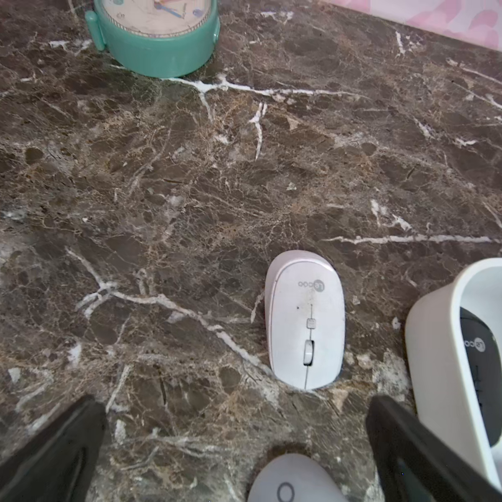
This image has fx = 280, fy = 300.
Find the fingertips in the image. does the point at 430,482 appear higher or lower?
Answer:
lower
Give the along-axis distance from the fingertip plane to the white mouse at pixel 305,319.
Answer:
0.095 m
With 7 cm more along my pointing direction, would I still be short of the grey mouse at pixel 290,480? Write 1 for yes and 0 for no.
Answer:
0
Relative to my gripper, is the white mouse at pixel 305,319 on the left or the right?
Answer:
right
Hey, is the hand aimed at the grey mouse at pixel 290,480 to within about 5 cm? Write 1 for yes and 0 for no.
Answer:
0
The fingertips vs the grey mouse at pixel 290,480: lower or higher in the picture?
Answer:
higher
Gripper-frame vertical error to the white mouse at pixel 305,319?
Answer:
down by 0.044 m
